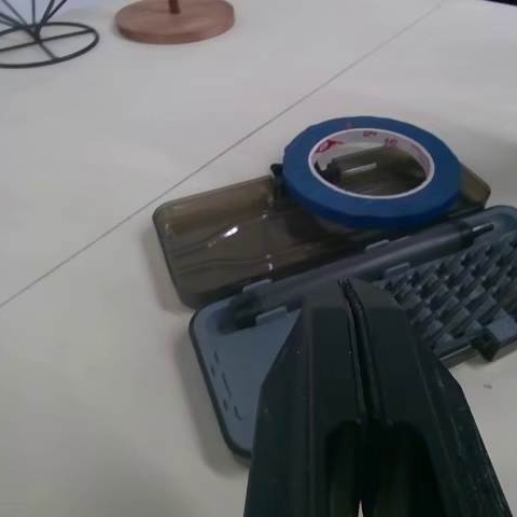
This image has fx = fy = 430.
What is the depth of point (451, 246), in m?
0.22
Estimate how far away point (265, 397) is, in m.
0.07
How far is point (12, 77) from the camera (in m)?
0.40
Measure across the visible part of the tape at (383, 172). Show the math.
Physical span ≈ 10.7 cm
Edges: (283, 168), (460, 176)
Span in the image = sqrt((460 - 283)^2 + (176 - 168)^2) = 177 px
